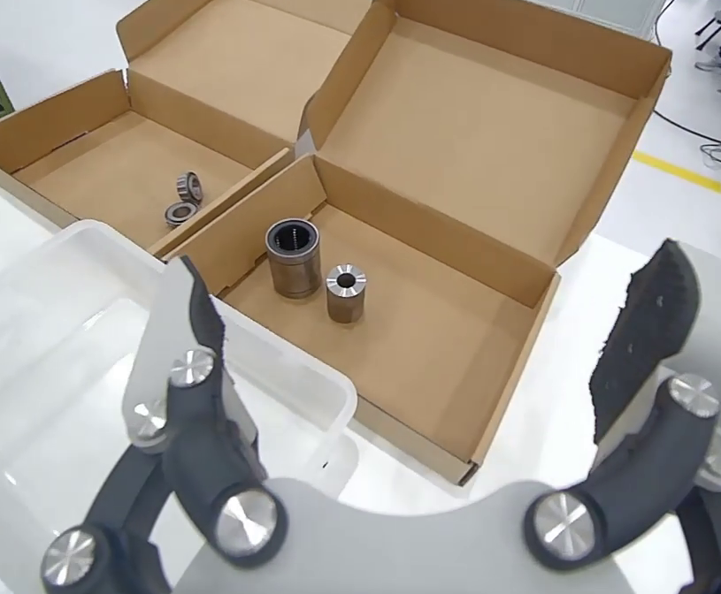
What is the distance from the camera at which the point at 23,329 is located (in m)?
0.400

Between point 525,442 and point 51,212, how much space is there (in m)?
0.539

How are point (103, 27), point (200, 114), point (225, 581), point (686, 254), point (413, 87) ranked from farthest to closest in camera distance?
point (103, 27), point (200, 114), point (413, 87), point (686, 254), point (225, 581)

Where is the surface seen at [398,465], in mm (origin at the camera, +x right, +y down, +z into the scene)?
(31, 141, 373)

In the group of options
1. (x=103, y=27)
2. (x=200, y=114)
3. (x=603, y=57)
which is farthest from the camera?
(x=103, y=27)

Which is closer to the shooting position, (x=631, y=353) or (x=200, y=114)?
(x=631, y=353)

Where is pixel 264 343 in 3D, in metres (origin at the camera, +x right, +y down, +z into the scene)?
(-0.073, 0.034, 0.339)

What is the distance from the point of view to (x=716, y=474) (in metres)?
0.070

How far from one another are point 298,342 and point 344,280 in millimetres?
75

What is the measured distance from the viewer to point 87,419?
15.62 inches

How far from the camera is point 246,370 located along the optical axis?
1.347ft

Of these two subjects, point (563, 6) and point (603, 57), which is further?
point (563, 6)

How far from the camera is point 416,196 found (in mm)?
446

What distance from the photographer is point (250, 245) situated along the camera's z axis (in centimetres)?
46.6

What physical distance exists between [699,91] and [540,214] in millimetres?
2478

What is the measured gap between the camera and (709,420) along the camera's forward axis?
6.6 centimetres

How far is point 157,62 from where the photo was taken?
59.3 cm

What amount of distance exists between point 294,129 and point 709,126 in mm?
2225

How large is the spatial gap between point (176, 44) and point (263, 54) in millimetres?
137

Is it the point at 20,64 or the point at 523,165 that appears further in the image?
the point at 20,64

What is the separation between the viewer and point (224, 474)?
0.251ft

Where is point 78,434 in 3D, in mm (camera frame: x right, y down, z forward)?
(-232, 112, 390)

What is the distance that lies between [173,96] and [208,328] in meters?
0.587
